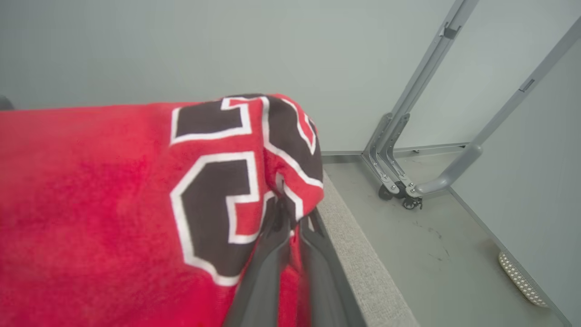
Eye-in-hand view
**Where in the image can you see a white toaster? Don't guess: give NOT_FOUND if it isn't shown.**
NOT_FOUND

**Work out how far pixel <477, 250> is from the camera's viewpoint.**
Approximately 27.9 in.

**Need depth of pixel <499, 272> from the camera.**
Approximately 26.3 in.

